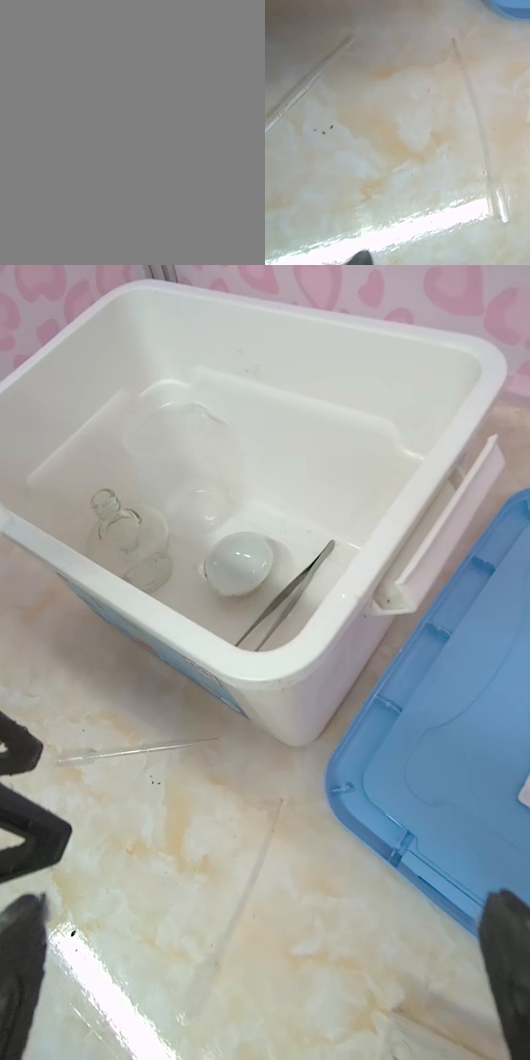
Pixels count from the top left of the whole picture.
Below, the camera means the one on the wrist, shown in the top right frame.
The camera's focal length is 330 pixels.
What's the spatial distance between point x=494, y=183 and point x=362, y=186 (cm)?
9.9 centimeters

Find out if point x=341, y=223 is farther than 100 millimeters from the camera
Yes

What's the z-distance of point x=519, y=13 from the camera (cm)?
24.0 centimeters

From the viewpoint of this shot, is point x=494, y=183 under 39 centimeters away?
Yes

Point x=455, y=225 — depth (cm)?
25.9 centimeters

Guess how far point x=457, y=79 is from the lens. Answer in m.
0.244 meters

